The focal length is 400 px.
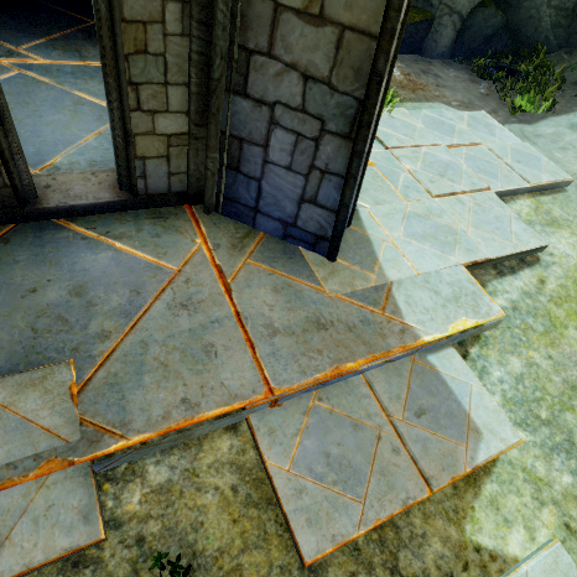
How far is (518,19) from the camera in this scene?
9.35 meters

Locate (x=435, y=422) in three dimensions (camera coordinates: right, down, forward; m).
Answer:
(1.24, 1.14, 3.31)

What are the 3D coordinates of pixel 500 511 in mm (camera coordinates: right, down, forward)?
(1656, 1743, 3034)

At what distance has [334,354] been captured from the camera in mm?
3395

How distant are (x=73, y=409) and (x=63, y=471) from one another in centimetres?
39

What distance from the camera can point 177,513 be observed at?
8.54ft

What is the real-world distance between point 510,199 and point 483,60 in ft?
19.1

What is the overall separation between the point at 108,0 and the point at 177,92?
74 centimetres

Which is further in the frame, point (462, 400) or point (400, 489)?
point (462, 400)

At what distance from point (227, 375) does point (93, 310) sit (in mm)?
1203

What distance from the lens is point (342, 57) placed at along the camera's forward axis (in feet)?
9.25

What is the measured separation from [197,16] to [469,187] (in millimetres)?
4325

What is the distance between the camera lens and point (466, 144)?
22.1 ft

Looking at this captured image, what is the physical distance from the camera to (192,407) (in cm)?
285

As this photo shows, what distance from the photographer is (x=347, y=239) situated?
173 inches

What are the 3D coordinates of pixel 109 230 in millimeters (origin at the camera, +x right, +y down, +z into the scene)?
(-1682, -539, 3765)

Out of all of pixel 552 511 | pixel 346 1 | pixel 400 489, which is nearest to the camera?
pixel 346 1

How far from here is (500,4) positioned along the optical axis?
30.8 feet

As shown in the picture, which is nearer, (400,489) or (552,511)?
(400,489)

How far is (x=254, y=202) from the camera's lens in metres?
3.98

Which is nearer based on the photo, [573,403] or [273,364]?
[273,364]

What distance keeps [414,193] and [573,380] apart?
9.43 ft

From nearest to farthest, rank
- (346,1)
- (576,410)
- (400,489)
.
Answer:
1. (346,1)
2. (400,489)
3. (576,410)
